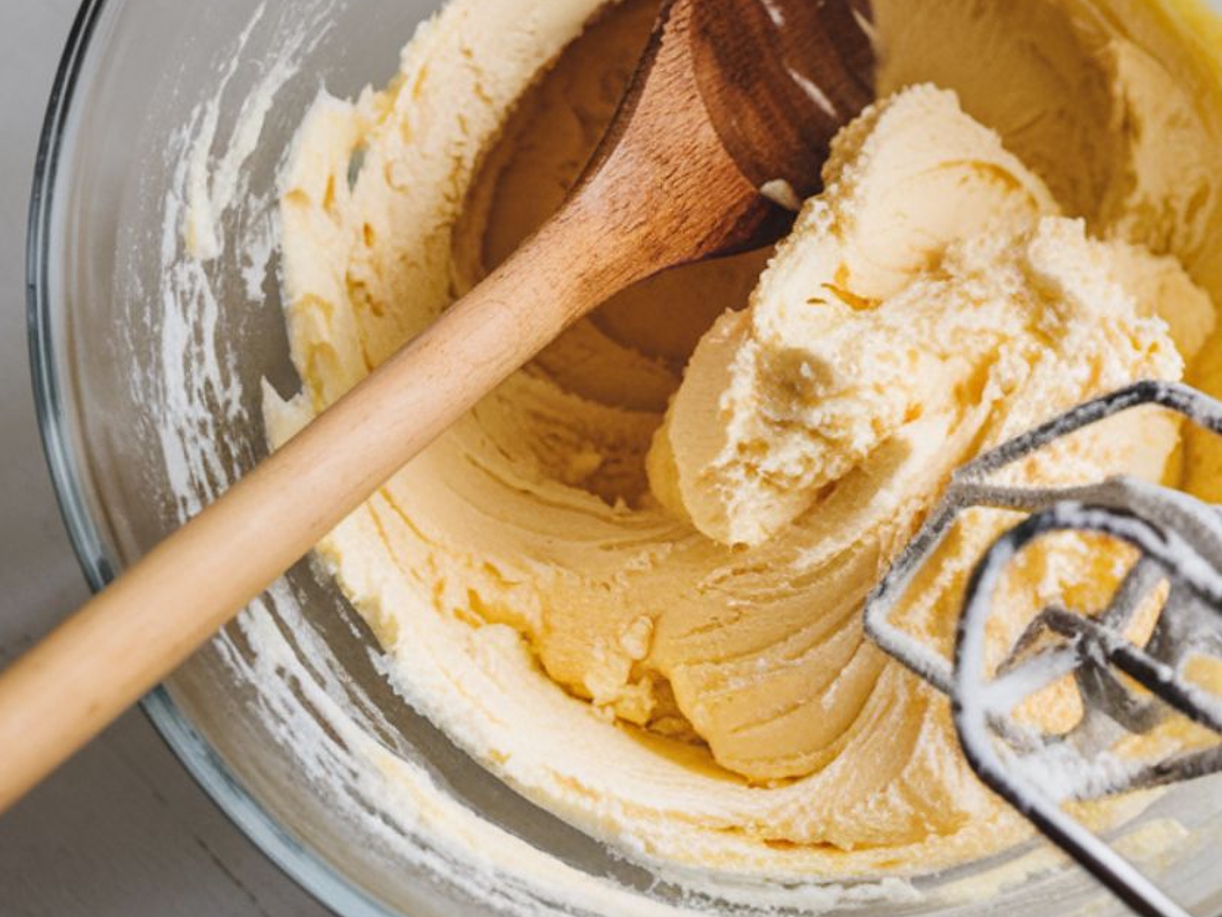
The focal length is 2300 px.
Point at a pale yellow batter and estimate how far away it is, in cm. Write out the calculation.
Location: (818, 353)
Edges: (403, 680), (1199, 8)
Size in the image = sqrt((1199 - 403)^2 + (680 - 8)^2) = 1042 px
Real size ≈ 17.0 cm
Distance = focal length * real size / size in the image = 2300 * 17.0 / 1042 = 37.5 cm
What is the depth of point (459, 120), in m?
0.387
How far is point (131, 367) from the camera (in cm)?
35.3
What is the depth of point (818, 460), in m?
0.356
